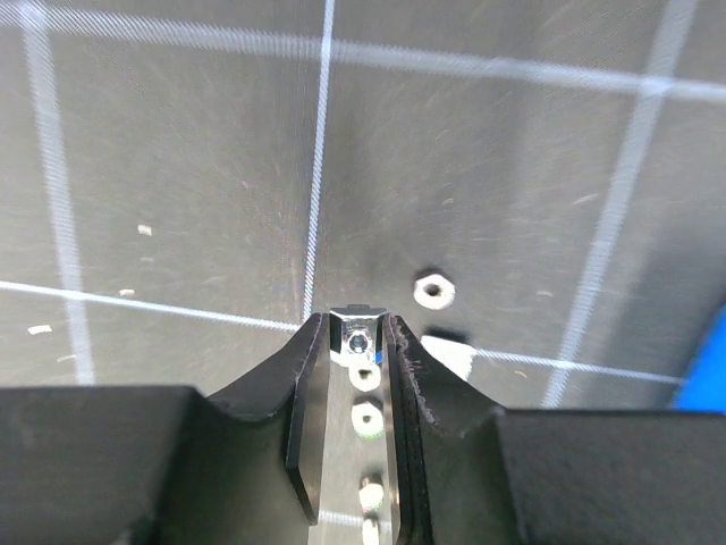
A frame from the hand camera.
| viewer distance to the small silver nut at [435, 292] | 17.6 cm |
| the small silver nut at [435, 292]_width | 1.6 cm |
